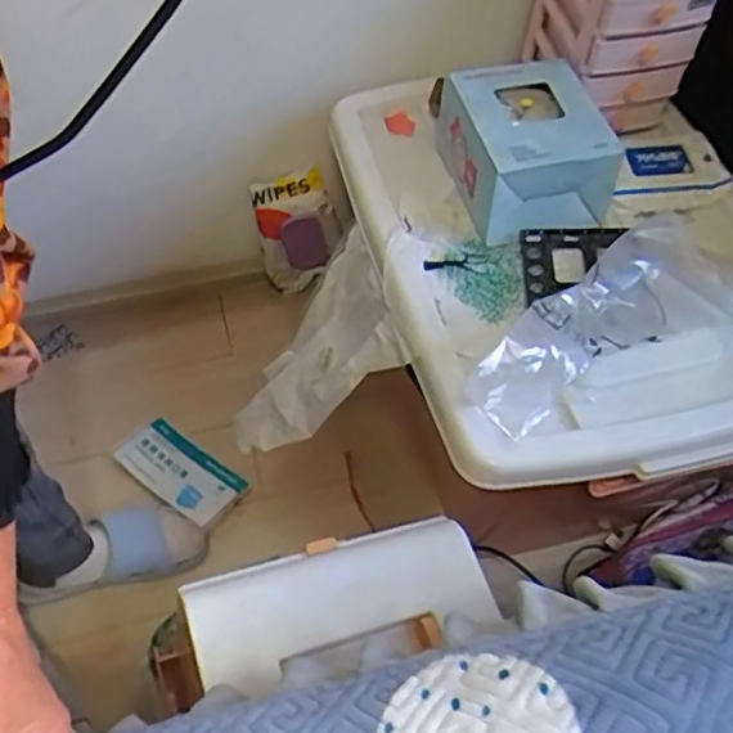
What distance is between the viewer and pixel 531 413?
2.132 feet

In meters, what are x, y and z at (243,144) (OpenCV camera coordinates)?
(-0.184, -0.332, 1.139)

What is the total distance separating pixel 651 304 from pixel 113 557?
742 millimetres

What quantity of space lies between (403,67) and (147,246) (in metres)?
0.530

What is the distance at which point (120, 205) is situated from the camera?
123.4 cm

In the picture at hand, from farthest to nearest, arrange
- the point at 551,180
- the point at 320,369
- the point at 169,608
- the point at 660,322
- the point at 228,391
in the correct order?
the point at 228,391 > the point at 169,608 > the point at 320,369 > the point at 551,180 > the point at 660,322

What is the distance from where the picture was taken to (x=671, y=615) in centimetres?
47.2

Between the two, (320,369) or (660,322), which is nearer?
(660,322)

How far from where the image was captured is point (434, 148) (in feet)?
3.159

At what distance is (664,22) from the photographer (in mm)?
794

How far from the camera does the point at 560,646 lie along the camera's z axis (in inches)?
18.27

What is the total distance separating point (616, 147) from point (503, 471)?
364mm

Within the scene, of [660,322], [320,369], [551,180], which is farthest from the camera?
[320,369]

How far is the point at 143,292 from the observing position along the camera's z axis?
129.0 cm

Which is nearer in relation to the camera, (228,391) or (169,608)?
(169,608)

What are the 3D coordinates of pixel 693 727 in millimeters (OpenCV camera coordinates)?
(176, 195, 411)

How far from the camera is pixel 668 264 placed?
81.2 centimetres

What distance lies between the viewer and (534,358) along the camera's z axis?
682mm

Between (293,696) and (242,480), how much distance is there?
2.126 ft

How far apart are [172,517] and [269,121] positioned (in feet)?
1.900

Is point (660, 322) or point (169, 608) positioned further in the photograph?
point (169, 608)

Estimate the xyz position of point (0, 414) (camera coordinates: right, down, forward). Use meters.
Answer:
(-0.183, 0.024, 0.380)

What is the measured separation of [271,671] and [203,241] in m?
0.768
